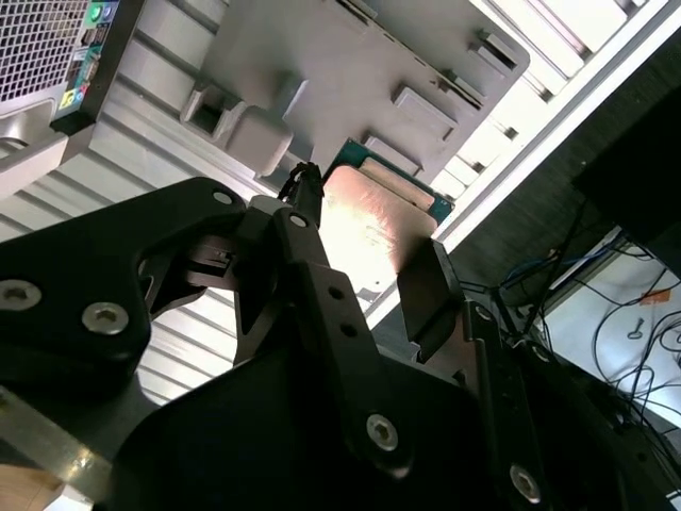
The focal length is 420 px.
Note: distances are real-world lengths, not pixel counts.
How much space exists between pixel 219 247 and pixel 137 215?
23 mm

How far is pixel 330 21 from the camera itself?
31.9 centimetres

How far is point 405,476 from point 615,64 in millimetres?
396

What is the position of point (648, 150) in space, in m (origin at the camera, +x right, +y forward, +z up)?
(0.816, 1.099, 0.268)

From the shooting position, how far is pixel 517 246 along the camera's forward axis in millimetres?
1408

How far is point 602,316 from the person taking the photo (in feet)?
4.520

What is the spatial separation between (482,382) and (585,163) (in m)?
1.382

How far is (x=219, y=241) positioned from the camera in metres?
0.105

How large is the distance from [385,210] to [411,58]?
9.19 inches

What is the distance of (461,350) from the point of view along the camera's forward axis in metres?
0.108

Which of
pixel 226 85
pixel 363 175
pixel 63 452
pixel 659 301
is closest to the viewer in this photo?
pixel 63 452

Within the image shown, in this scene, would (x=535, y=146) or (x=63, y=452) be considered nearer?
(x=63, y=452)

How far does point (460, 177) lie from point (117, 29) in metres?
0.306

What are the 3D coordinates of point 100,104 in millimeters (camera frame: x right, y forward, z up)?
(-196, 343, 121)

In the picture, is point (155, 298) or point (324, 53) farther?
point (324, 53)

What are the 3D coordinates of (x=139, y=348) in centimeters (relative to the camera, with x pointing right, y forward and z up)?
(-3.1, 6.6, -1.5)

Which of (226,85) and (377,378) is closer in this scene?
(377,378)

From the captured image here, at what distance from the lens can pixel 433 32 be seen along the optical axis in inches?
12.63

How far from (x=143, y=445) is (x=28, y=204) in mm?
459

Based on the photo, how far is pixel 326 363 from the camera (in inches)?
2.86

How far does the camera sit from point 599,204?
114.4 cm

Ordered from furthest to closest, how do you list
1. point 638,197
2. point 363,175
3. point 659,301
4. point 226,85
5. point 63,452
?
point 659,301, point 638,197, point 226,85, point 363,175, point 63,452

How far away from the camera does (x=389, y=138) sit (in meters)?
0.364
